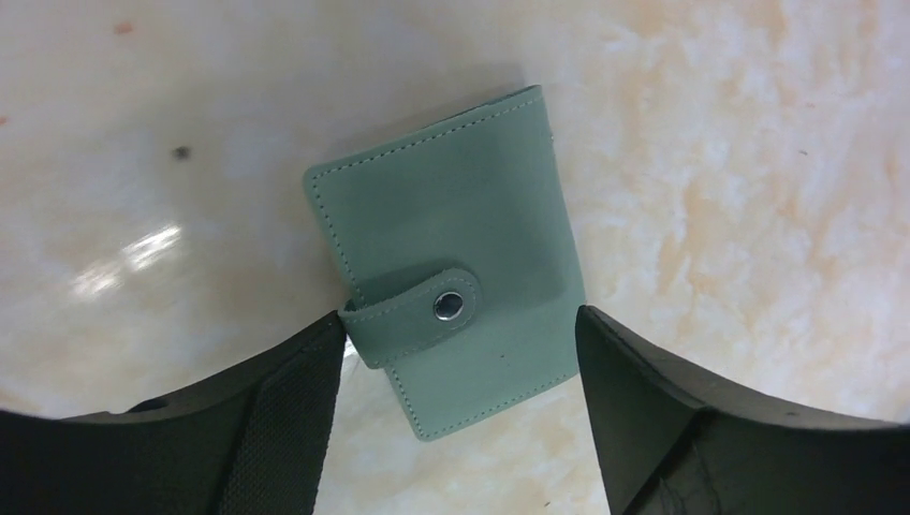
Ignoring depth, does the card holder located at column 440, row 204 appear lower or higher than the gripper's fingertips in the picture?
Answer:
The card holder located at column 440, row 204 is higher in the picture.
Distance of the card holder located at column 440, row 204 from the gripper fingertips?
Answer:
3.7 cm away.
